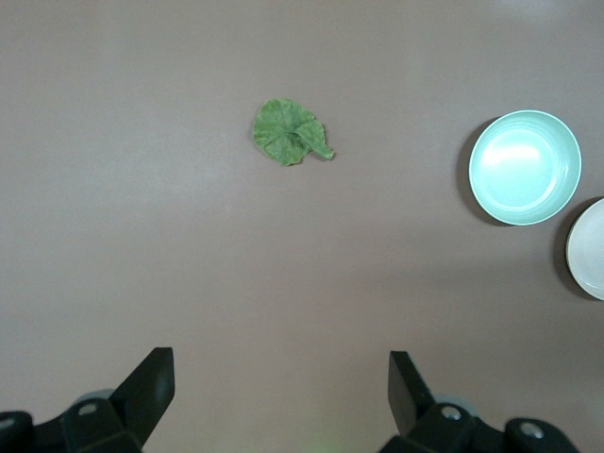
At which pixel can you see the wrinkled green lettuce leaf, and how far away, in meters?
(290, 132), 0.635 meters

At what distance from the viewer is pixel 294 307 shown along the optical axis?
67.7 cm

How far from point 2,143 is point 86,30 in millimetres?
247

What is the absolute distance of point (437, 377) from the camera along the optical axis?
695mm

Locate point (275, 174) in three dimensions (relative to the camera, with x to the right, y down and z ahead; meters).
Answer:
(-0.053, -0.100, 0.652)

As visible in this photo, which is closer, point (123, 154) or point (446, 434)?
point (446, 434)

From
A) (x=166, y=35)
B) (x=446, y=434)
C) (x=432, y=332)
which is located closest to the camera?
(x=446, y=434)

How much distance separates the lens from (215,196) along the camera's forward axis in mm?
654

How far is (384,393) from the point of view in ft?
2.29

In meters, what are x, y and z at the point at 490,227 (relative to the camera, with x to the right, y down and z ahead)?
(0.341, -0.005, 0.669)

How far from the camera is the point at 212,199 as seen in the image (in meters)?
0.66

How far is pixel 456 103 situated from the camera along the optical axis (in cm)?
64.5

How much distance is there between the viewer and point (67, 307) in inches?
26.37

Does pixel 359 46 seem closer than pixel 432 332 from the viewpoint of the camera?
Yes

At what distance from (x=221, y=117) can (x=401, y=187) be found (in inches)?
13.51

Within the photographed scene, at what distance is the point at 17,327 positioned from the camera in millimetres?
672

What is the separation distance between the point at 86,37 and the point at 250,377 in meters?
0.67

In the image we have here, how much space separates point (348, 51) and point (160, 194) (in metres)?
0.42
